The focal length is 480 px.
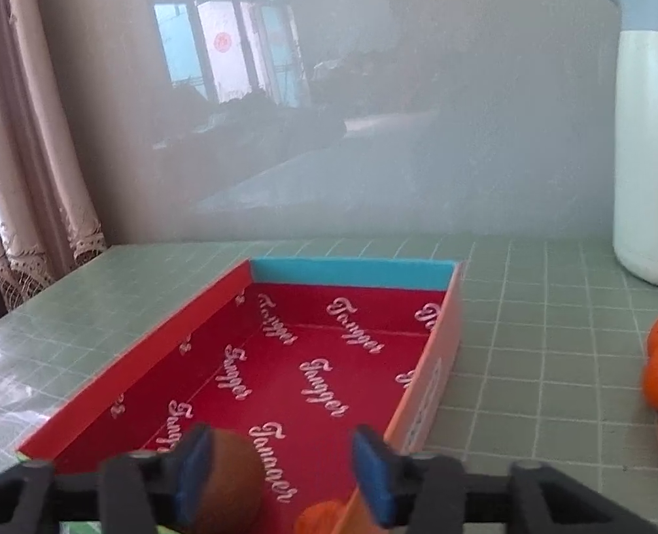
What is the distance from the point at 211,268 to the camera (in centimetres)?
53.0

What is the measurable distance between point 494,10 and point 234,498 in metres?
0.470

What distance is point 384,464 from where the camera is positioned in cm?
9.1

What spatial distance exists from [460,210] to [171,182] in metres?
0.399

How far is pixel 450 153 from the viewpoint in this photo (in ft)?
1.628

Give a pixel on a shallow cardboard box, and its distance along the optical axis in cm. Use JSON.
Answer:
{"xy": [350, 272], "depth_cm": 34.2}

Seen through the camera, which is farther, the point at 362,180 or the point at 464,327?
the point at 362,180

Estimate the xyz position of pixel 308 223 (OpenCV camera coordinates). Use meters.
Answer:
(-0.025, -0.053, 0.599)

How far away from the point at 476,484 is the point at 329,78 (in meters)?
0.504

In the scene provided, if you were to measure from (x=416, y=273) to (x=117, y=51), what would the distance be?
0.566 metres

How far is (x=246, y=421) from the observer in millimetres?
277

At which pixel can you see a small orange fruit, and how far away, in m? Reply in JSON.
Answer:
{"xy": [319, 521], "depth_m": 0.170}

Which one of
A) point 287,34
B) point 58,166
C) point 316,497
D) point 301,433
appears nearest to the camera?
point 316,497

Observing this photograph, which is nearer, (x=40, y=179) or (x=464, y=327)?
(x=464, y=327)

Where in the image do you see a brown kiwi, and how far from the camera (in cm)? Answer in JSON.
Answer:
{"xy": [229, 494], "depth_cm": 18.2}

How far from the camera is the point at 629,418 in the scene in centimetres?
22.3

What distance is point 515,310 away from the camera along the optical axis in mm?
351

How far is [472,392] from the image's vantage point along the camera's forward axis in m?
0.275

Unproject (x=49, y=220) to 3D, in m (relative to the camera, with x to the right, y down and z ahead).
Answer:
(-0.443, -0.085, 0.687)

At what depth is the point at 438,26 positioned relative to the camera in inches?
17.59
